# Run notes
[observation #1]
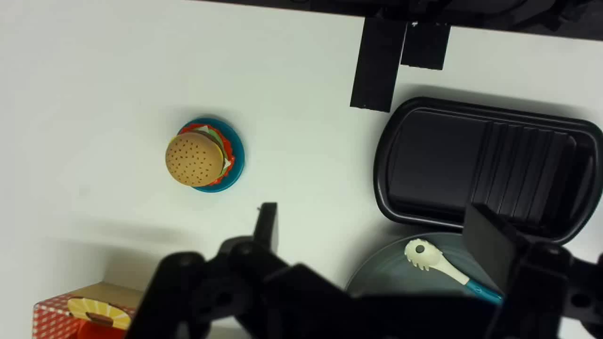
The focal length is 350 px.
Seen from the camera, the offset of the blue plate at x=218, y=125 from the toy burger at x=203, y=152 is 0.00 metres right, 0.04 metres up and 0.05 metres forward.
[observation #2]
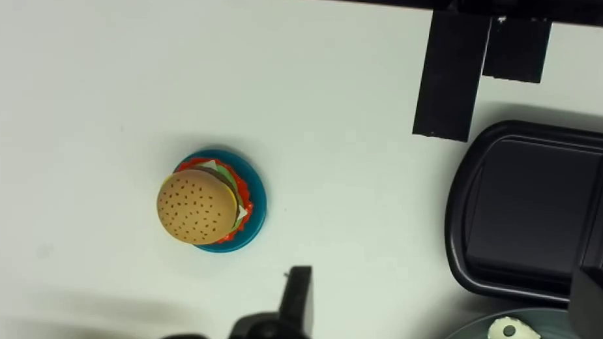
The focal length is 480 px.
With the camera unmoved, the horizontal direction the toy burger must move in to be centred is right.
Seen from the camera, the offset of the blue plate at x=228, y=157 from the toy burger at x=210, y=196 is 0.00 metres right, 0.04 metres up and 0.05 metres forward.
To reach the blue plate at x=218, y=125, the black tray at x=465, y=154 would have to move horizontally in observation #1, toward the left.
